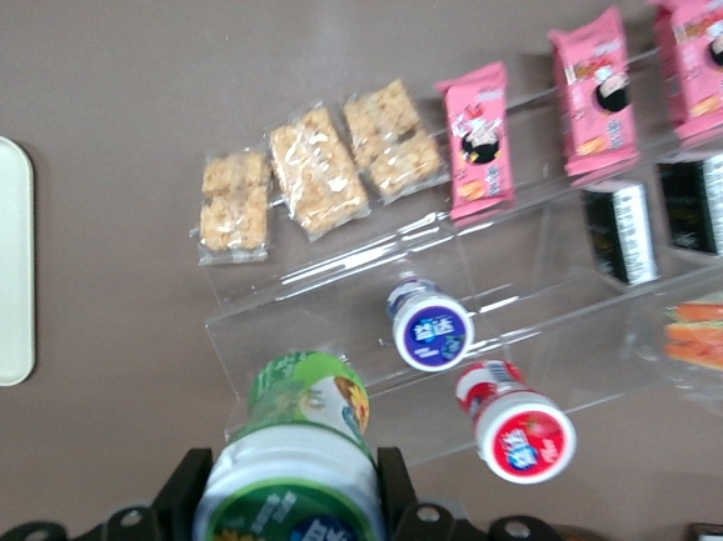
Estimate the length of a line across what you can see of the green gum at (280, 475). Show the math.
Physical size ≈ 4.5 cm
Opposite edges: (210, 475), (375, 475)
Size in pixels = 375 − 210 = 165 px
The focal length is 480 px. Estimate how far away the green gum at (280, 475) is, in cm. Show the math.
Distance = focal length × physical size / size in pixels = 480 × 4.5 / 165 = 13.1 cm
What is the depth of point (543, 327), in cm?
51.2
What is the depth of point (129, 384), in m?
0.537
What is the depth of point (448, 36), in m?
0.452
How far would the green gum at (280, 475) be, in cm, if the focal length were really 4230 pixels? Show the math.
Distance = focal length × physical size / size in pixels = 4230 × 4.5 / 165 = 115.4 cm
